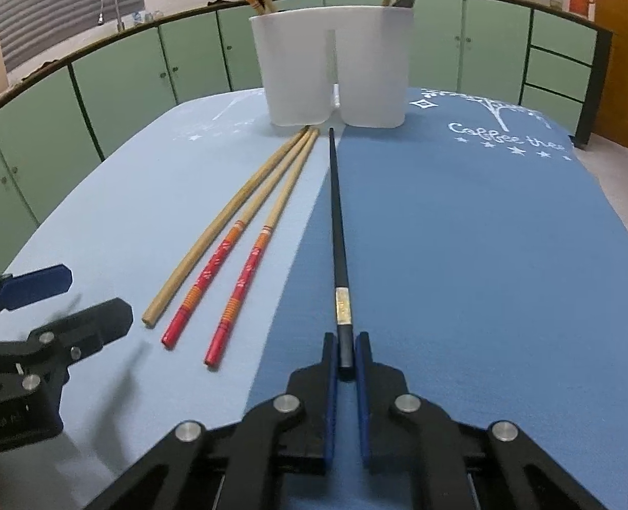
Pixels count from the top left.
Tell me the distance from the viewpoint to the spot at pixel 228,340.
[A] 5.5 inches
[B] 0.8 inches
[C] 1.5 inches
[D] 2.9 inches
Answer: A
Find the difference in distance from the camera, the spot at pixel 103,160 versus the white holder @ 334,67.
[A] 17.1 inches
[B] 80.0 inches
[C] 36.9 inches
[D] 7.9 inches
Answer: C
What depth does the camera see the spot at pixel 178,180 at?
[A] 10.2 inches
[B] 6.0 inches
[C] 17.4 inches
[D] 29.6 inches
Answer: A
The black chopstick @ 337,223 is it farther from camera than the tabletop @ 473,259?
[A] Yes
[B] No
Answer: A
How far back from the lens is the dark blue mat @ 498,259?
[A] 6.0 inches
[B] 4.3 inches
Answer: A
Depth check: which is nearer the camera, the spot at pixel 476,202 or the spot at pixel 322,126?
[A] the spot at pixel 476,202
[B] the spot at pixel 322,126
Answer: A
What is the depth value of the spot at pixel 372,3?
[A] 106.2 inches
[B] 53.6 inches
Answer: B
